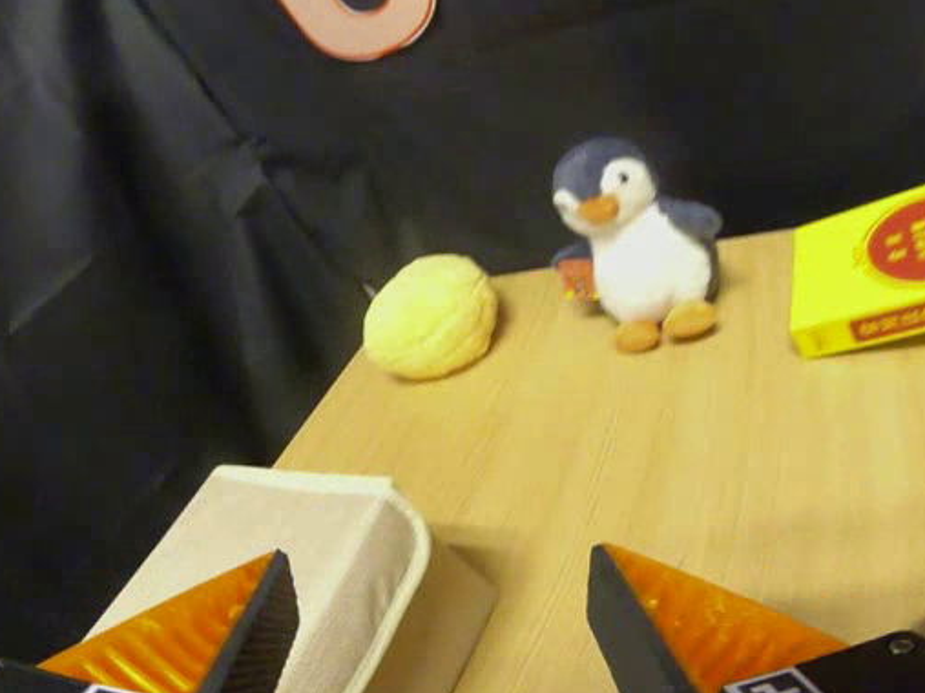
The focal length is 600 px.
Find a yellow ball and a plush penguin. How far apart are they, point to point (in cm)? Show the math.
Yellow ball: pixel (424, 321), depth: about 66.6 cm
Plush penguin: pixel (643, 230), depth: about 55.5 cm
Difference across the image: about 23.8 cm
Depth difference = 66.6 - 55.5 = 11.1 cm
Distance = sqrt(difference across the image^2 + depth difference^2) = sqrt(23.8^2 + 11.1^2) = 26.3 cm
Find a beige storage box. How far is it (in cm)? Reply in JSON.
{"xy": [391, 595], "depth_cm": 30.4}
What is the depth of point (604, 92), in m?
0.68
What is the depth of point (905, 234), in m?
0.41
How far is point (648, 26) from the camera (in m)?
0.58
